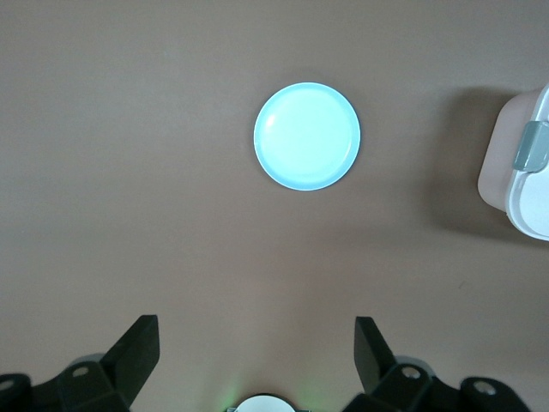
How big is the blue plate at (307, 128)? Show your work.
True size: about 18.6 cm
Edges: (307, 82), (307, 190)
Size in the image = 190 - 82 = 108 px
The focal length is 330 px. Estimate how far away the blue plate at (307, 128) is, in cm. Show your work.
Distance from the camera = focal length * true size / size in the image = 330 * 18.6 / 108 = 56.8 cm
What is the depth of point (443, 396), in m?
0.101
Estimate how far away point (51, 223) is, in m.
0.668
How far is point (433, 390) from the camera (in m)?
0.100
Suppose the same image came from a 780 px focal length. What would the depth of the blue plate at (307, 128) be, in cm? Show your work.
Distance from the camera = focal length * true size / size in the image = 780 * 18.6 / 108 = 134.3 cm
